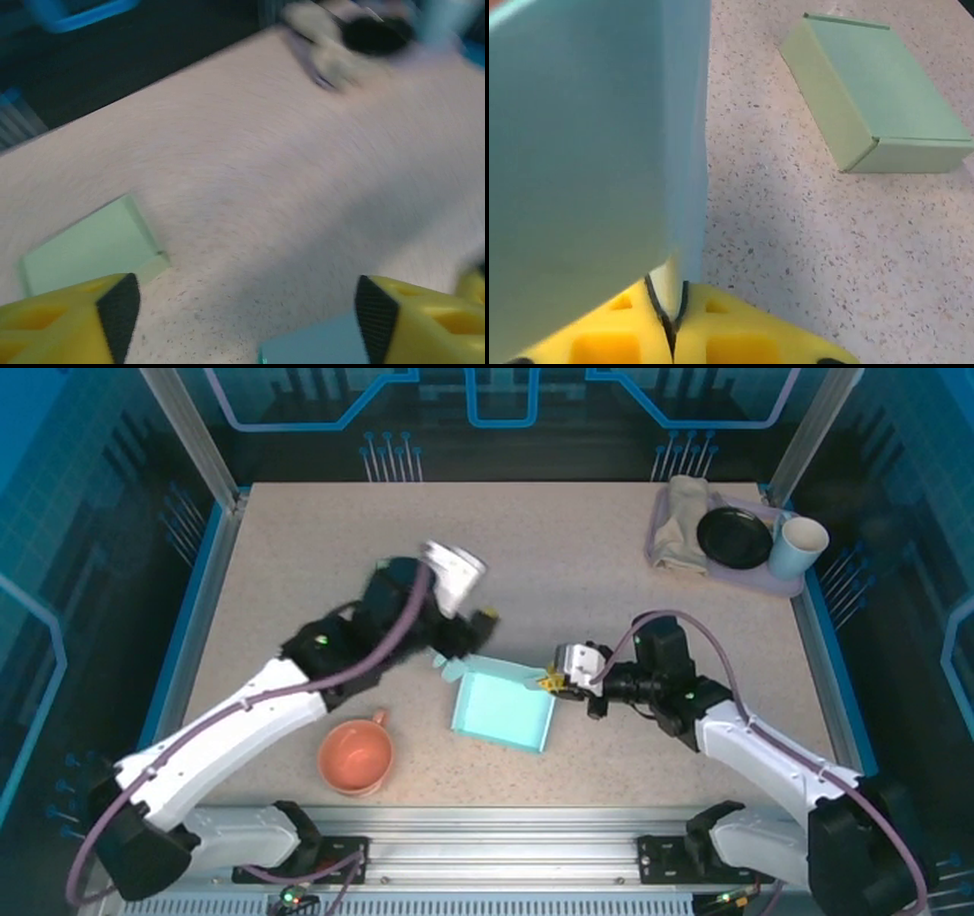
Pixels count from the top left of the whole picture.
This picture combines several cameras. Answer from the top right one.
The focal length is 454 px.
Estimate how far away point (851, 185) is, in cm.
35.1
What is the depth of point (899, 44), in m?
0.428
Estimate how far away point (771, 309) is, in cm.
26.7
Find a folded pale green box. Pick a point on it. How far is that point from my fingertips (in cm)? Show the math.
Where the fingertips would meet: pixel (674, 309), depth: about 9.3 cm
Folded pale green box: pixel (874, 96), depth: about 36.4 cm
Forward = object depth - fingertip depth = 36.4 - 9.3 = 27.1 cm
Right of the fingertips: about 16.6 cm
Down from the fingertips: about -7.1 cm
Total distance = sqrt(forward^2 + right^2 + down^2) = sqrt(27.1^2 + 16.6^2 + (-7.1)^2) = 32.6 cm
